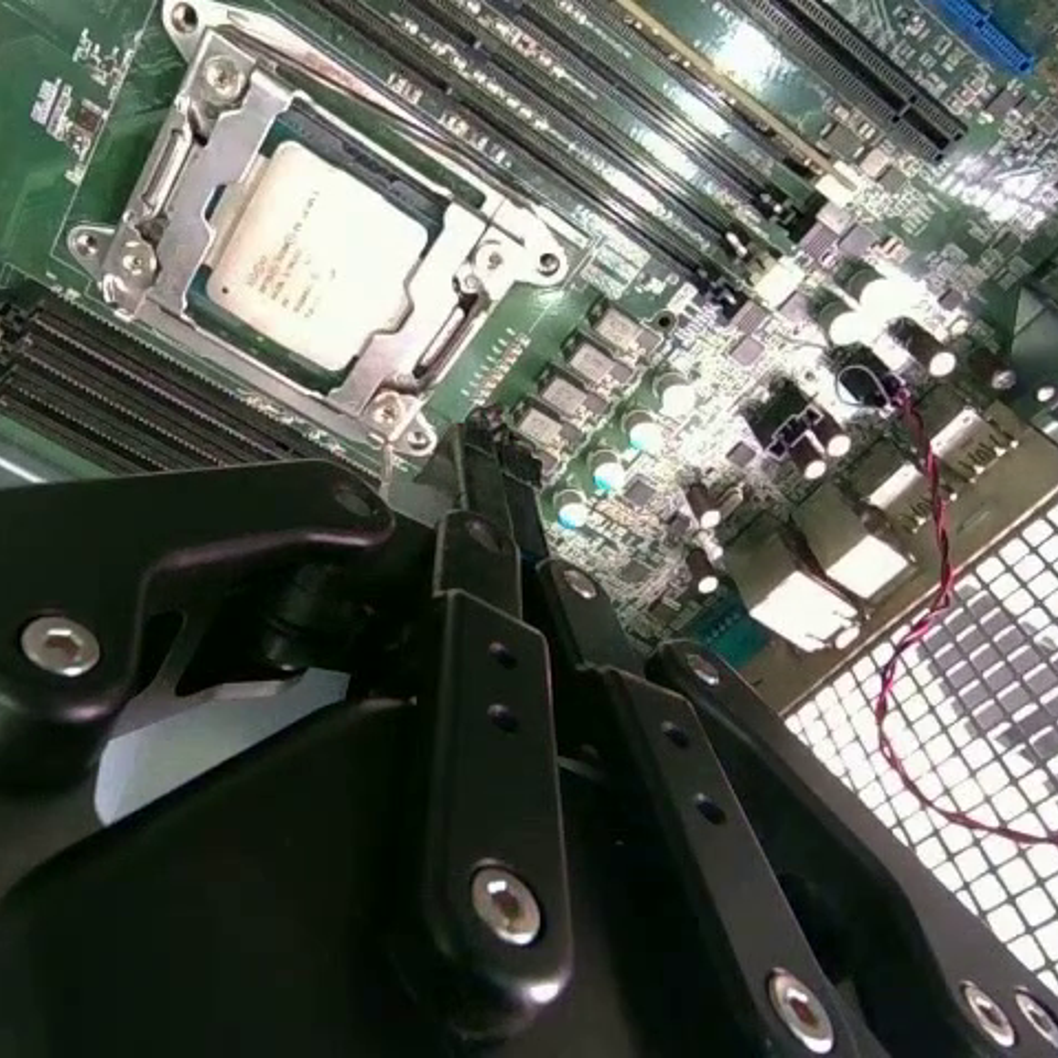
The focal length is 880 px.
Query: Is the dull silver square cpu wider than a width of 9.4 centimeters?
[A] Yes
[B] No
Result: [B]
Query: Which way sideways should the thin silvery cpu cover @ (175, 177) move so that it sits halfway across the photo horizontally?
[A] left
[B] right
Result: [B]
